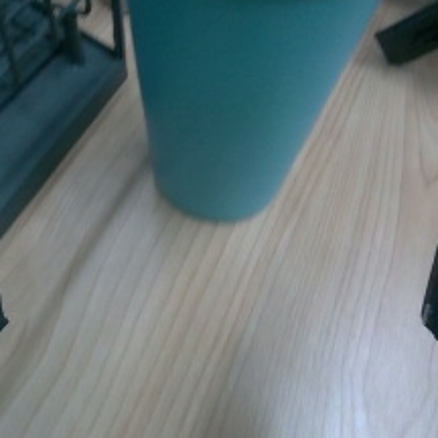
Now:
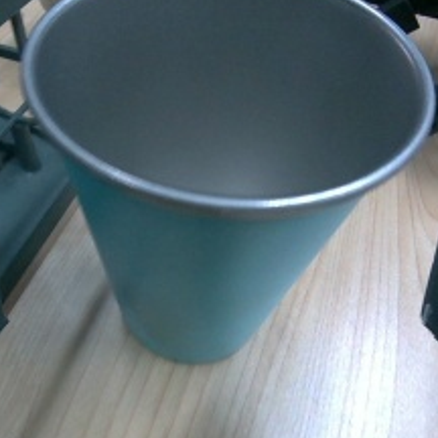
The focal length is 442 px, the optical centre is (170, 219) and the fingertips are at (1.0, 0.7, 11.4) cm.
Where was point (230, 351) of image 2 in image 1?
[252, 210]
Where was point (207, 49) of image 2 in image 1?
out of view
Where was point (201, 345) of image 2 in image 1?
[227, 203]
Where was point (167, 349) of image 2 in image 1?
[196, 206]
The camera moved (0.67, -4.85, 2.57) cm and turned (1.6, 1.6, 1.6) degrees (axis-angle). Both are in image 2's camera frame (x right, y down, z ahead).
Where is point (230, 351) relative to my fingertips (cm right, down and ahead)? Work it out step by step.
In image 1: (252, 210)
Lens distortion: small
With the camera's turn undone = (252, 210) rotated by (-1.6, -1.6, -1.6) degrees = (239, 220)
Shift in y = 220 − 351 = -131 px
Pixels from centre = 220 − 219 = 1 px
Depth = (focal length × move down − pixels from centre × move ahead) ÷ shift = (442 × (-4.85) − 1 × 2.57) ÷ (-131) = (-2143.7 − 2.57) ÷ (-131) = -2146.27 ÷ (-131) = 16.4 cm
Right of the camera = (x − centre x) × depth ÷ focal length = (230 − 170) × 16.4 ÷ 442 = 2.2 cm
Down from the camera = (y − centre y) × depth ÷ focal length = (351 − 219) × 16.4 ÷ 442 = 4.9 cm
Offset = (right, down, depth) − fingertips = (2.2, 4.9, 16.4) − (1.0, 0.7, 11.4) = (1.2, 4.2, 5.0) cm
Between the fingers? no
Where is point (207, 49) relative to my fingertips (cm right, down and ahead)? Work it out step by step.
In image 1: out of view, so can't triangulate
Estimated depth ≈ 13.1 cm
Right of the camera = (x − centre x) × depth ÷ focal length = (207 − 170) × 13.1 ÷ 442 = 1.1 cm
Down from the camera = (y − centre y) × depth ÷ focal length = (49 − 219) × 13.1 ÷ 442 = -5.0 cm
Offset = (right, down, depth) − fingertips = (1.1, -5.0, 13.1) − (1.0, 0.7, 11.4) = (0.1, -5.7, 1.7) cm
Between the fingers? no
